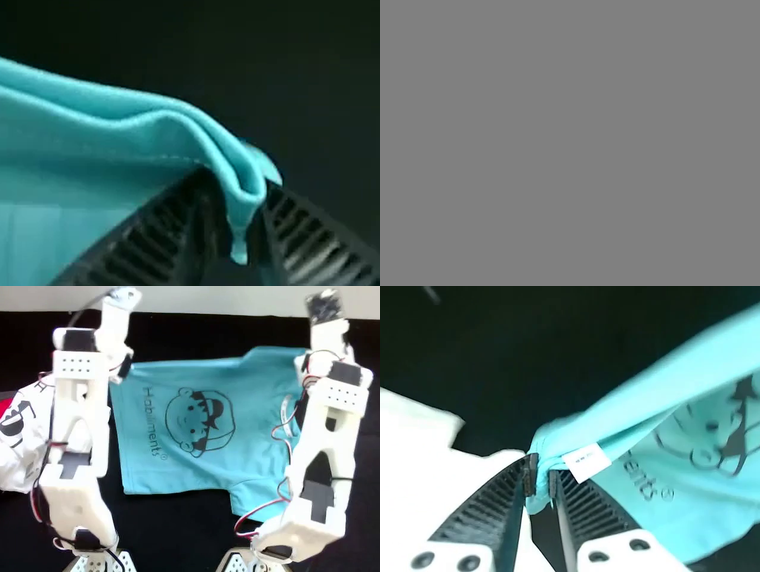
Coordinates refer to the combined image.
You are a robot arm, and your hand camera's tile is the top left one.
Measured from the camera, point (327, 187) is 28.1 centimeters away.
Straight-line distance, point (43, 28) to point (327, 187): 14.9 centimeters.
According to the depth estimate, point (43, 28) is 26.8 centimeters from the camera.
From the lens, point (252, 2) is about 28.7 centimeters away.
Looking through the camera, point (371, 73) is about 29.4 centimeters away.
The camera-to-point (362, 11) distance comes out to 29.8 centimeters.
